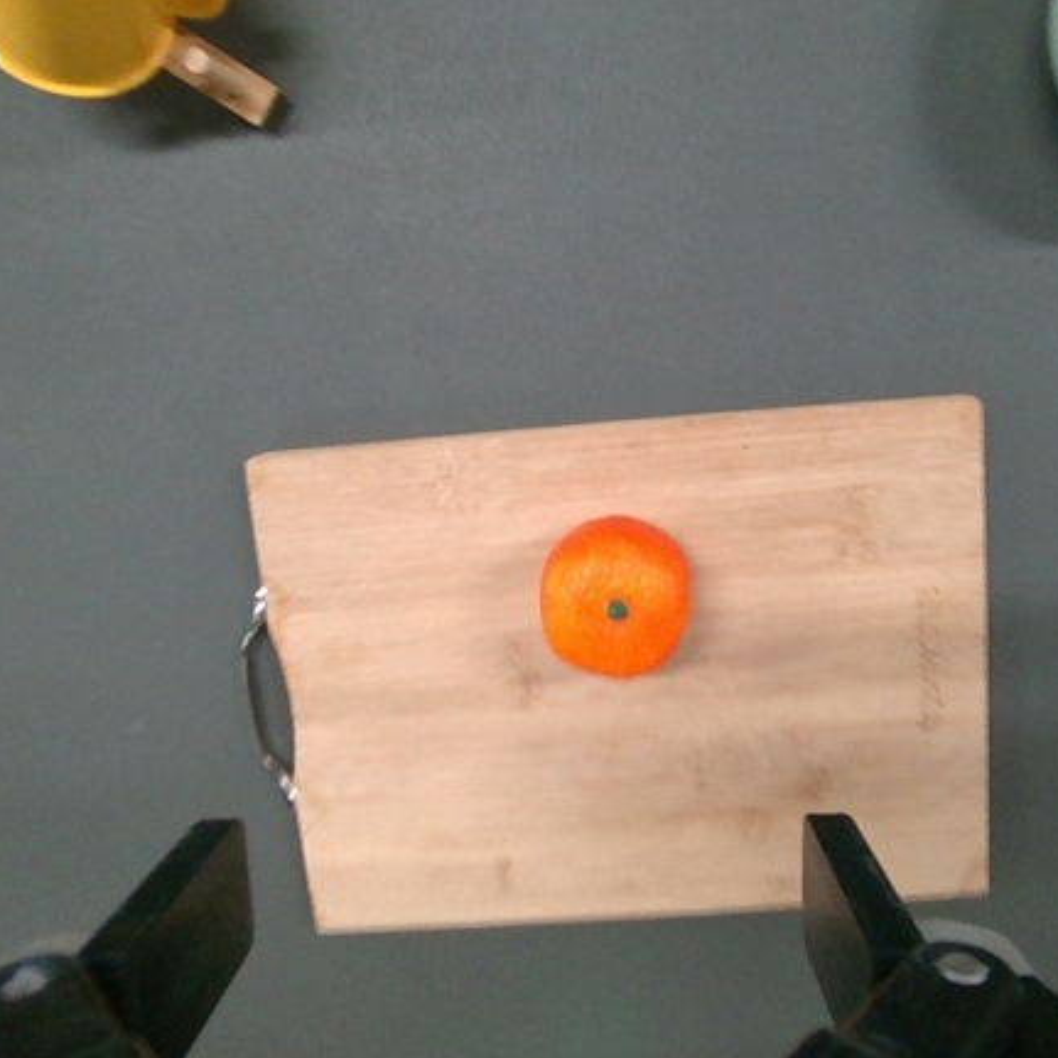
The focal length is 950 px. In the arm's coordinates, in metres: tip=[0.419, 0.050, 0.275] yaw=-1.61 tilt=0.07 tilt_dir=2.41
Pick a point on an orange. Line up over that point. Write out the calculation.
Orange: pixel (617, 575)
Going straight down, the gripper lands at: (588, 595)
Error right in the picture ~ 0.012 m
Error up in the picture ~ 0.008 m
Picture right, in the arm's axes = (cos(yaw), sin(yaw)) = (cos(-1.61), sin(-1.61)) = (-0.039, -0.999)
Picture up, in the arm's axes = (-sin(yaw), cos(yaw)) = (0.999, -0.039)
Move = error right * picture right + error up * picture up = 0.012 * (-0.039, -0.999) + 0.008 * (0.999, -0.039) = (0.008, -0.012) m
Target = tip + move = (0.419, 0.050) + (0.008, -0.012) = (0.427, 0.038) m
Length of the move = sqrt(0.008**2 + (-0.012)**2) = 0.014 m
Lined up already (within 0.02 m)? 0.014 < 0.02, so yes
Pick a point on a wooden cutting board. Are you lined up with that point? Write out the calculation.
Wooden cutting board: pixel (487, 784)
Going straight down, the gripper lands at: (588, 595)
Error right in the picture ~ -0.054 m
Error up in the picture ~ -0.105 m
Picture right, in the arm's axes = (cos(yaw), sin(yaw)) = (cos(-1.61), sin(-1.61)) = (-0.039, -0.999)
Picture up, in the arm's axes = (-sin(yaw), cos(yaw)) = (0.999, -0.039)
Move = error right * picture right + error up * picture up = -0.054 * (-0.039, -0.999) + (-0.105) * (0.999, -0.039) = (-0.103, 0.058) m
Target = tip + move = (0.419, 0.050) + (-0.103, 0.058) = (0.316, 0.108) m
Length of the move = sqrt((-0.103)**2 + 0.058**2) = 0.118 m
Lined up (within 0.02 m)? 0.118 >= 0.02, so no
